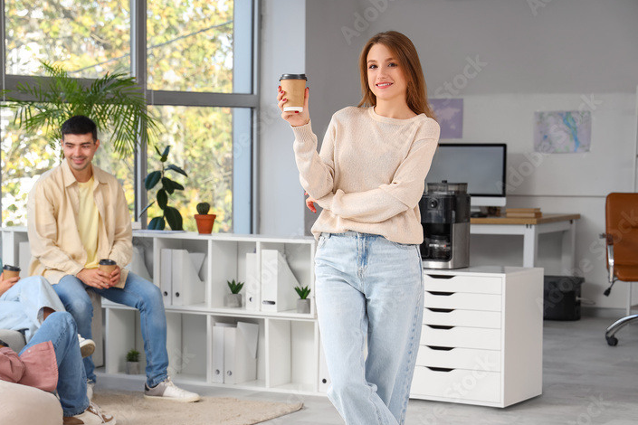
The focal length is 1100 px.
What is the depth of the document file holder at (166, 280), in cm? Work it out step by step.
Edge pixels: (166, 248), (165, 306)
True size ≈ 31.3 cm
Size in the image = √((166 − 165)² + (306 − 248)²) = 58 px
Distance from the camera = focal length × true size ÷ size in the image = 1100 × 31.3 ÷ 58 = 593.6 cm
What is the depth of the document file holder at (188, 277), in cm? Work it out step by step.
Edge pixels: (184, 249), (184, 305)
True size ≈ 30.4 cm
Size in the image = 305 − 249 = 56 px
Distance from the camera = focal length × true size ÷ size in the image = 1100 × 30.4 ÷ 56 = 597.1 cm
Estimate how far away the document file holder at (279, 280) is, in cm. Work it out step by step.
Edge pixels: (275, 249), (275, 312)
True size ≈ 32.3 cm
Size in the image = 312 − 249 = 63 px
Distance from the camera = focal length × true size ÷ size in the image = 1100 × 32.3 ÷ 63 = 564.0 cm
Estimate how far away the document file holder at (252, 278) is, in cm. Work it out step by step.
Edge pixels: (252, 252), (252, 311)
True size ≈ 30.6 cm
Size in the image = 311 − 252 = 59 px
Distance from the camera = focal length × true size ÷ size in the image = 1100 × 30.6 ÷ 59 = 570.5 cm
